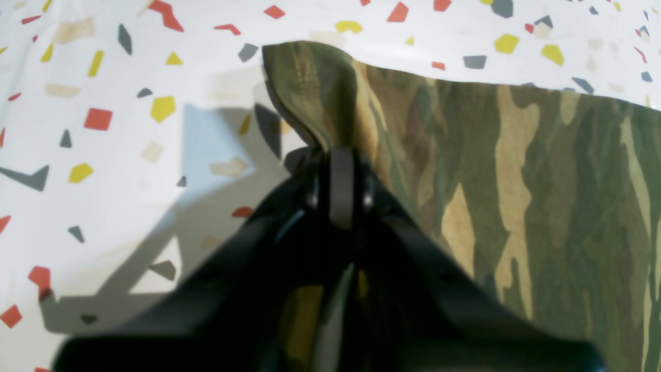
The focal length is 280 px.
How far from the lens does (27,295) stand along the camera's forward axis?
10.8 centimetres

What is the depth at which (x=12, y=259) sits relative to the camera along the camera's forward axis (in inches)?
4.29

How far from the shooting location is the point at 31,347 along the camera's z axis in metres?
0.105

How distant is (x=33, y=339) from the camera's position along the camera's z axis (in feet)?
0.347

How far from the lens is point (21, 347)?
10.5 centimetres
